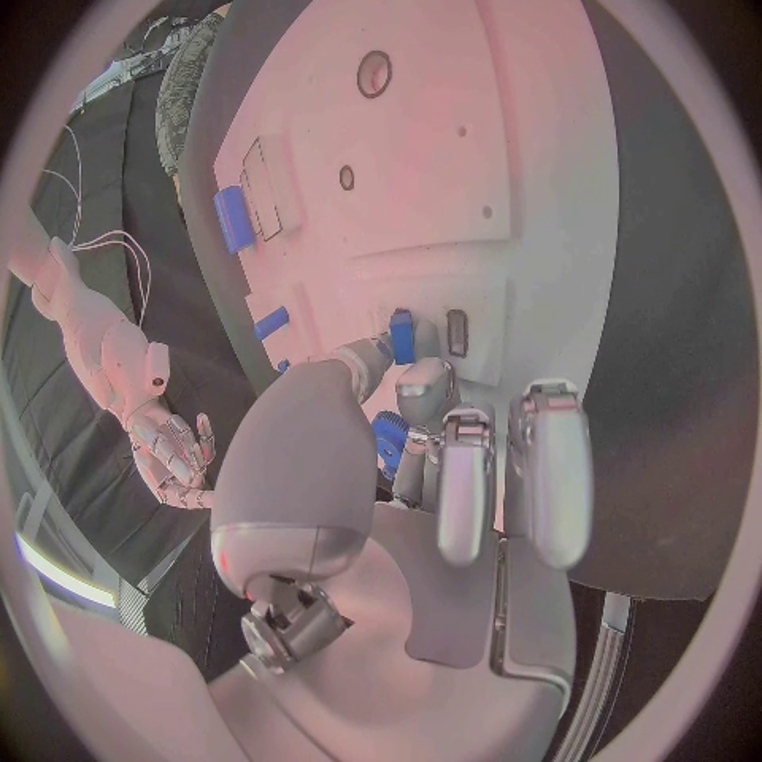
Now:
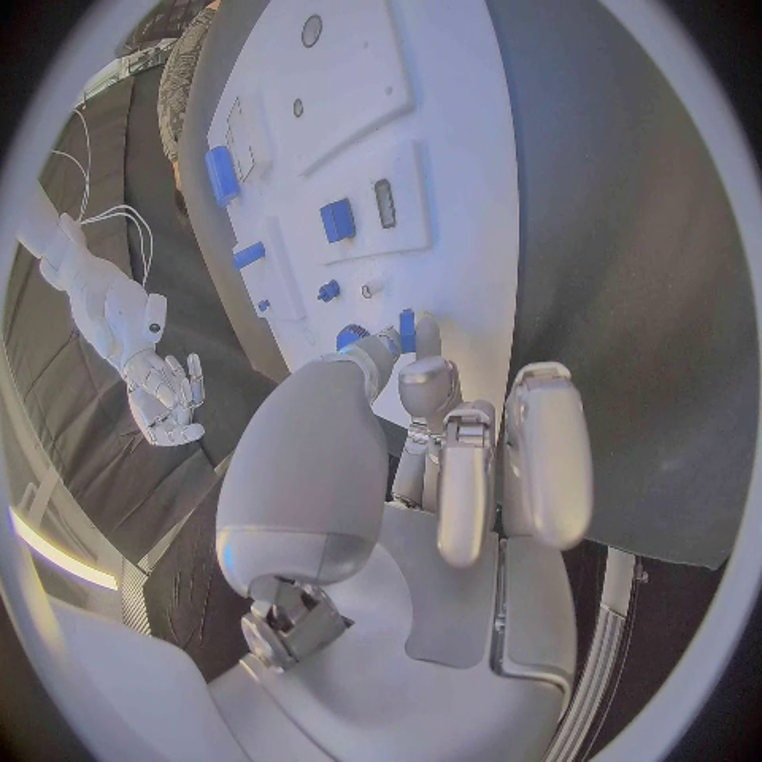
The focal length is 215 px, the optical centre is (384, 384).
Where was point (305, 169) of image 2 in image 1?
[353, 256]
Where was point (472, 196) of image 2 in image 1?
[552, 352]
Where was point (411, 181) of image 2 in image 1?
[495, 325]
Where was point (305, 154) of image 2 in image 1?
[354, 239]
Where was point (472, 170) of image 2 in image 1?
[558, 329]
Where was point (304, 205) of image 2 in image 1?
[344, 290]
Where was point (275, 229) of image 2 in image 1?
[303, 300]
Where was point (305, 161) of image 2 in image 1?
[353, 247]
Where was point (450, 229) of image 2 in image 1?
[522, 373]
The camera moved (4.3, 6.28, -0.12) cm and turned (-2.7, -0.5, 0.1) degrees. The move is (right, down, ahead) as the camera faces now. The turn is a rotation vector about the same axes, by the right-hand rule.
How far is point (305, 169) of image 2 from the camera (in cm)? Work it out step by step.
Same point in image 1: (353, 256)
Lens distortion: too large to triangulate
Estimated depth ≈ 13.3 cm
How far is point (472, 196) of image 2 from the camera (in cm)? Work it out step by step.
Same point in image 1: (552, 352)
Lens distortion: too large to triangulate
Estimated depth ≈ 9.3 cm
